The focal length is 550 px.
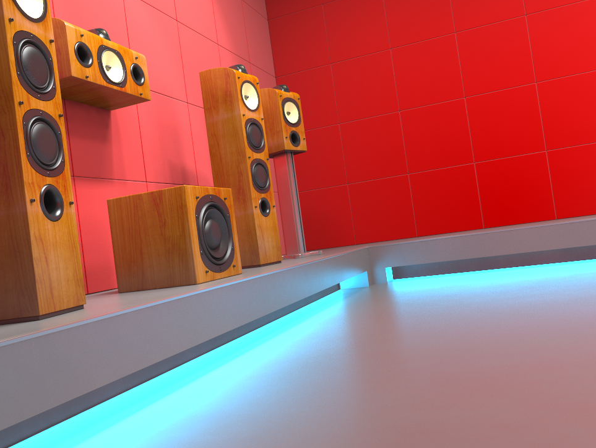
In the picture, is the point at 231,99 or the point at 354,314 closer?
the point at 354,314

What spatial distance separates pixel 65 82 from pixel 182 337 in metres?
1.19

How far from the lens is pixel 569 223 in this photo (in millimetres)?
3182

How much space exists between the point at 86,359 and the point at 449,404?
2.50 feet

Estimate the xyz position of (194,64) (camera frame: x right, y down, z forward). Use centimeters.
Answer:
(-64, -99, 340)

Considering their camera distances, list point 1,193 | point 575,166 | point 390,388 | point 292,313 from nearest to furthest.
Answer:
point 390,388, point 1,193, point 292,313, point 575,166

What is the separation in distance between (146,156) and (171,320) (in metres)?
1.52

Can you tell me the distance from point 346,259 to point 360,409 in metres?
2.00

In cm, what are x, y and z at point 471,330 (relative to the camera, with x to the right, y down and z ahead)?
(55, 34, 175)

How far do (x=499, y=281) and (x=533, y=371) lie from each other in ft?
5.76

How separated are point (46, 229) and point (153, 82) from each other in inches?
68.0

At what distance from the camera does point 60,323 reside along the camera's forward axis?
1.20 m

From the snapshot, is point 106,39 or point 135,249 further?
point 106,39

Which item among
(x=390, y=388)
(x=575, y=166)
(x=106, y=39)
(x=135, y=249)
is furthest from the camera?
(x=575, y=166)

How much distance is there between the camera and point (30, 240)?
4.48 feet

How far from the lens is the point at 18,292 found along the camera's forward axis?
4.50 ft

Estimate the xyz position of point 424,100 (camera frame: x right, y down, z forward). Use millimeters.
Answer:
(983, -959, 4240)

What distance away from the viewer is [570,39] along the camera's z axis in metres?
3.87

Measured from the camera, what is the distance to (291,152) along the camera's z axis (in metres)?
3.33

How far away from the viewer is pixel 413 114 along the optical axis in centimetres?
427

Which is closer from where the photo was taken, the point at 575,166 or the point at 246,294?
the point at 246,294

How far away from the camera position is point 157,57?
3030 millimetres

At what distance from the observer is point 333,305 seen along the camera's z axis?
2.81 m
